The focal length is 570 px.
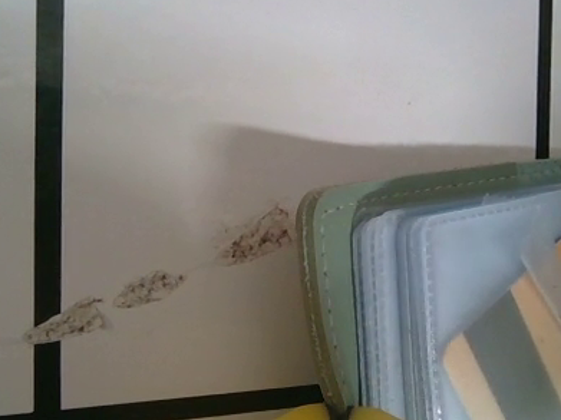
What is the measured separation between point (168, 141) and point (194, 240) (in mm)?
17

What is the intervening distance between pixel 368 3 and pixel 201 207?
0.167 feet

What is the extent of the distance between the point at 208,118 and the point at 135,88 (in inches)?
0.50

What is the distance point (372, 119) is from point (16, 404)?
0.079 metres

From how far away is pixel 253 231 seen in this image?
10.3cm

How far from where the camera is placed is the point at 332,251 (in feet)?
0.308

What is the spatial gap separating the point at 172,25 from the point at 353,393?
69 mm

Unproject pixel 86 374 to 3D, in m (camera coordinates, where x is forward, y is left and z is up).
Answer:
(0.094, 0.031, -0.027)

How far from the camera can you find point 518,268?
0.101 metres

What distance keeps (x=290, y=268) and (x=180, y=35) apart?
45 millimetres

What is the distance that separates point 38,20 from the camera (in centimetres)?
9.3

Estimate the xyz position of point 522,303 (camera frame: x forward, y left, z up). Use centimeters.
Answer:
(10.1, -4.5, -1.7)

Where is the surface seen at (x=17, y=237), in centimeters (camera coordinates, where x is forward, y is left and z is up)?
(9.2, 4.1, -0.4)

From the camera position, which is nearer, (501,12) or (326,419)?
(326,419)

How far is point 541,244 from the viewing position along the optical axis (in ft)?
0.337

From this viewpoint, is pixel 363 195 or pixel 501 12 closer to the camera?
pixel 363 195

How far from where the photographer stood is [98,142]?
0.095 metres

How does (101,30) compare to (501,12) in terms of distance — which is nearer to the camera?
(101,30)

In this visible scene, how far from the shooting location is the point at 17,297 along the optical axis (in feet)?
0.301

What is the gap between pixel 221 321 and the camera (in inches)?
3.98

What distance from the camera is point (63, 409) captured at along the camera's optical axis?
3.67 inches
